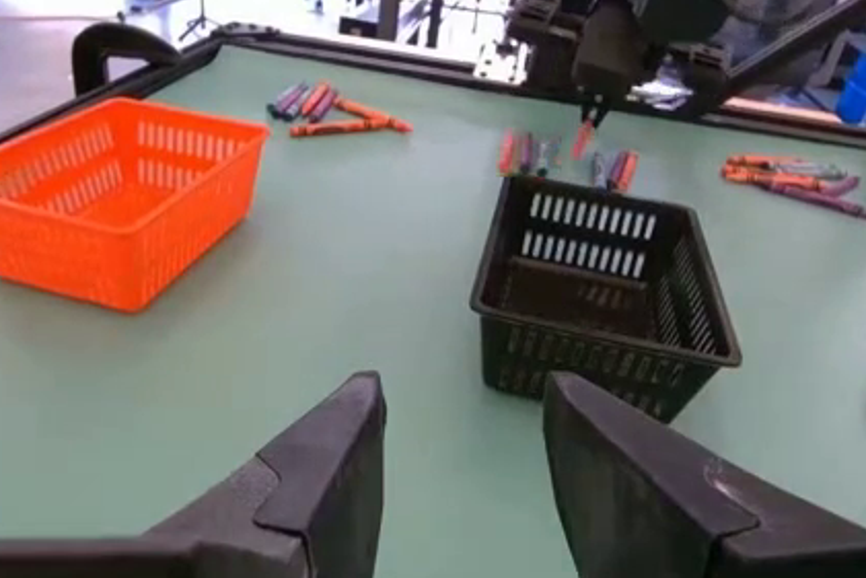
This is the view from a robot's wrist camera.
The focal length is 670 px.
The gripper tips — how far from the black bin at pixel (595,301)?
A: 1416mm B: 686mm C: 333mm D: 2920mm
Answer: C
Please estimate the fingertips' distance from the orange bin at pixel (97,202).
A: 407mm B: 790mm C: 2984mm D: 1536mm
Answer: A
